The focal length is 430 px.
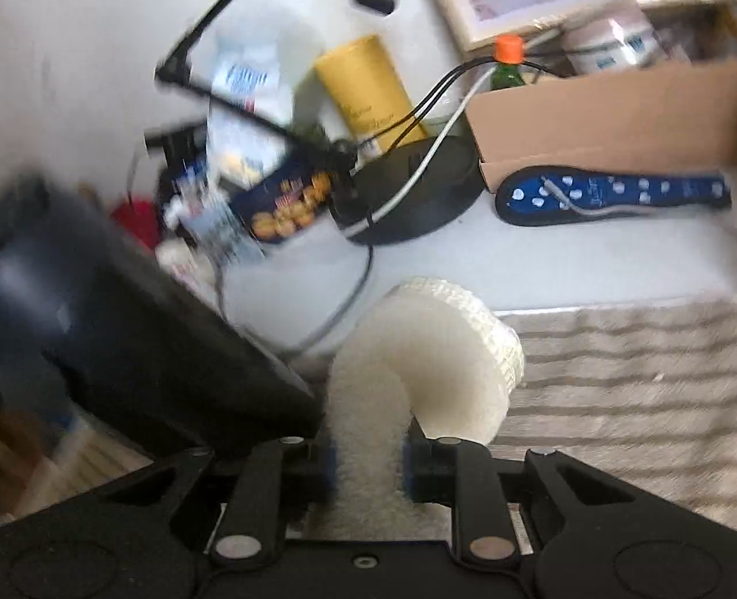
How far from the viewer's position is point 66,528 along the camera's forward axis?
4.8 centimetres

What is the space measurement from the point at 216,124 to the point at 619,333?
0.416 meters

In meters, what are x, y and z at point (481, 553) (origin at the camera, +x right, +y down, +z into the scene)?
(0.016, 0.036, 0.052)

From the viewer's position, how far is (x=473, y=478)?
77 millimetres

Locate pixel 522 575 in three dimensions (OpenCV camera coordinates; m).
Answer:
(0.021, 0.038, 0.047)

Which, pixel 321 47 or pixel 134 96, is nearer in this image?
pixel 321 47

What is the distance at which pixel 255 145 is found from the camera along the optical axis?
42.5 cm

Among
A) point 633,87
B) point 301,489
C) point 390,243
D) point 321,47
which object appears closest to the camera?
point 301,489

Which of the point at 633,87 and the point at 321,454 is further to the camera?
the point at 633,87

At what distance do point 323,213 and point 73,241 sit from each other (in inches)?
15.65

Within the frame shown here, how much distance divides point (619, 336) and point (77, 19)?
2.986ft

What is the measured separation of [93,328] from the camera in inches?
4.01

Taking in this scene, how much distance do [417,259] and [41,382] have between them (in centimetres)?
29.3

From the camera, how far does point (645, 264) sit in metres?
0.238

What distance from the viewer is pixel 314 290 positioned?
1.254 ft

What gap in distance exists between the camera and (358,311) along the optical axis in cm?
33.3

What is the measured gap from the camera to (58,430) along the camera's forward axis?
1.517 ft

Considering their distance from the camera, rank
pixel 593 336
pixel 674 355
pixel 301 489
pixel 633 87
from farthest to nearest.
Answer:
pixel 633 87 > pixel 593 336 > pixel 674 355 > pixel 301 489

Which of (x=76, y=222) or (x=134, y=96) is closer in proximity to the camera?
(x=76, y=222)

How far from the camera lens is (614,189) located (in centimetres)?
28.6

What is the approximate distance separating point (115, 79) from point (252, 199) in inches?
18.99

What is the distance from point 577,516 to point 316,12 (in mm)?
564

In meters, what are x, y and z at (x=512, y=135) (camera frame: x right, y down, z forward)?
(0.118, -0.136, 0.321)
